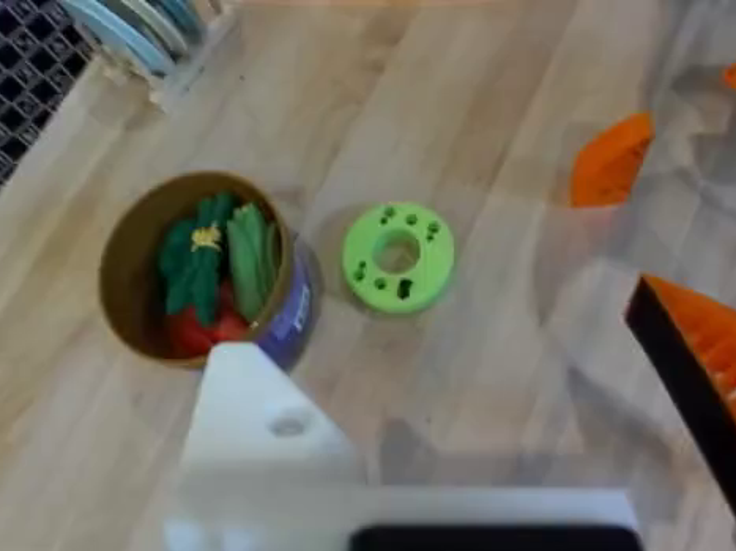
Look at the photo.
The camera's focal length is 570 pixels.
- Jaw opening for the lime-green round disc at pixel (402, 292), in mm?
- around 88 mm
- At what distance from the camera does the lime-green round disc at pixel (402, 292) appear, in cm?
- around 44.1 cm
